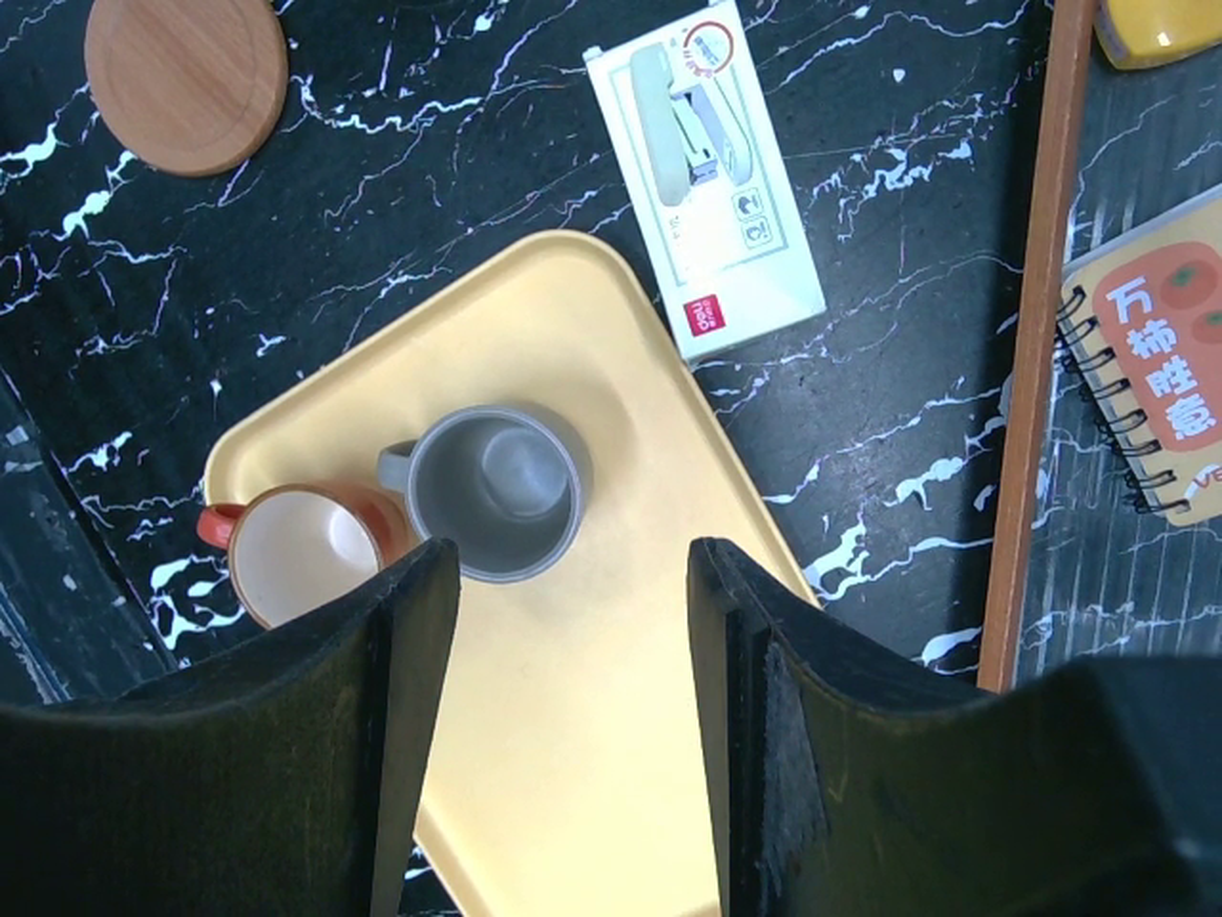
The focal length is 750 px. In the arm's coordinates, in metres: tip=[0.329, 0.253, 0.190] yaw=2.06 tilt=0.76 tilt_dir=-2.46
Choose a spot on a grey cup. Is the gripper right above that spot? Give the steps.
Grey cup: at (493, 482)
Going straight down, the gripper lands at: (651, 452)
Gap right in the image ≈ -0.066 m
Gap up in the image ≈ -0.014 m
Image right, in the arm's axes = (cos(yaw), sin(yaw)) = (cos(2.06), sin(2.06)) = (-0.470, 0.883)
Image up, in the arm's axes = (-sin(yaw), cos(yaw)) = (-0.883, -0.470)
Move = gap right × image right + gap up × image up = -0.066 × (-0.470, 0.883) + (-0.014) × (-0.883, -0.470) = (0.043, -0.052) m
New position = tip + move = (0.329, 0.253) + (0.043, -0.052) = (0.372, 0.201) m
Distance to move = √(0.043² + (-0.052)²) = 0.067 m
Lined up (within 0.02 m)? 0.067 ≥ 0.02, so no
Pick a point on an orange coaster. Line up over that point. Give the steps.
Orange coaster: at (188, 75)
Going straight down, the gripper lands at: (651, 452)
Gap right in the image ≈ -0.196 m
Gap up in the image ≈ 0.155 m
Image right, in the arm's axes = (cos(yaw), sin(yaw)) = (cos(2.06), sin(2.06)) = (-0.470, 0.883)
Image up, in the arm's axes = (-sin(yaw), cos(yaw)) = (-0.883, -0.470)
Move = gap right × image right + gap up × image up = -0.196 × (-0.470, 0.883) + 0.155 × (-0.883, -0.470) = (-0.045, -0.246) m
New position = tip + move = (0.329, 0.253) + (-0.045, -0.246) = (0.284, 0.007) m
Distance to move = √((-0.045)² + (-0.246)²) = 0.250 m
Lined up to begin with (within 0.02 m)? 0.250 ≥ 0.02, so no
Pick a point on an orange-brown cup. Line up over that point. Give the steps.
Orange-brown cup: at (302, 543)
Going straight down, the gripper lands at: (651, 452)
Gap right in the image ≈ -0.140 m
Gap up in the image ≈ -0.037 m
Image right, in the arm's axes = (cos(yaw), sin(yaw)) = (cos(2.06), sin(2.06)) = (-0.470, 0.883)
Image up, in the arm's axes = (-sin(yaw), cos(yaw)) = (-0.883, -0.470)
Move = gap right × image right + gap up × image up = -0.140 × (-0.470, 0.883) + (-0.037) × (-0.883, -0.470) = (0.098, -0.106) m
New position = tip + move = (0.329, 0.253) + (0.098, -0.106) = (0.427, 0.147) m
Distance to move = √(0.098² + (-0.106)²) = 0.144 m
Lined up to begin with (within 0.02 m)? 0.144 ≥ 0.02, so no
